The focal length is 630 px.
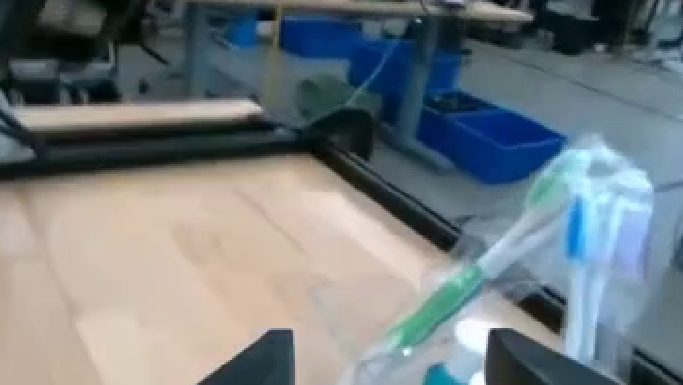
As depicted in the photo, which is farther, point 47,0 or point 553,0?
point 553,0

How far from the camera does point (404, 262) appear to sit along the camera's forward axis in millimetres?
514

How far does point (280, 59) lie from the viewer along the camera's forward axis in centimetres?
387.8

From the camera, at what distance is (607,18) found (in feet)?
18.632

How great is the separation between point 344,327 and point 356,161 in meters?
0.269

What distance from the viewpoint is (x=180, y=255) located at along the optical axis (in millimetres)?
469

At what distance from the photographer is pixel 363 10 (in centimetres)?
250.0

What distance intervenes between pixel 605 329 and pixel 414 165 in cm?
295.9

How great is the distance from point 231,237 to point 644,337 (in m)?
1.984

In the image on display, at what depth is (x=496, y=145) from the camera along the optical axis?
120.41 inches

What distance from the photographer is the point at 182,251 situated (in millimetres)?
475

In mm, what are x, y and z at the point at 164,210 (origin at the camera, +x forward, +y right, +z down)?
(530, -149, 15)

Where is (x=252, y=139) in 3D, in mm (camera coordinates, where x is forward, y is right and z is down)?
(669, -94, -54)

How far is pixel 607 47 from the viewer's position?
579.4 centimetres

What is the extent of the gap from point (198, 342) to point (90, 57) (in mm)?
183

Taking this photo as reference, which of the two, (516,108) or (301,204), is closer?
(301,204)

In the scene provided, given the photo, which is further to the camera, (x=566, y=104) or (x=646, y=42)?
(x=646, y=42)

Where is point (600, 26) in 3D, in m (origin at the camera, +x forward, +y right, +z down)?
(5.712, 2.271, -1.448)

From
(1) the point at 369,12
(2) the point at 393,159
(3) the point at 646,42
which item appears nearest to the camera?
(1) the point at 369,12

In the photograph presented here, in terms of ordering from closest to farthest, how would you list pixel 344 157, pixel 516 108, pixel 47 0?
pixel 47 0 → pixel 344 157 → pixel 516 108

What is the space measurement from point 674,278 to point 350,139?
7.468ft

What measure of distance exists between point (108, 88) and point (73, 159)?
178.1cm

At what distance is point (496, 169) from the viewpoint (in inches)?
121.34
